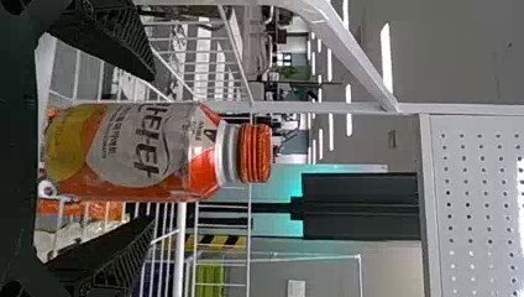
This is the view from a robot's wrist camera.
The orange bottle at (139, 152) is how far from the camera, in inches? about 5.7 in
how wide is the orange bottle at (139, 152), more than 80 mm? no
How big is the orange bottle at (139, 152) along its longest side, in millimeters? about 129 mm
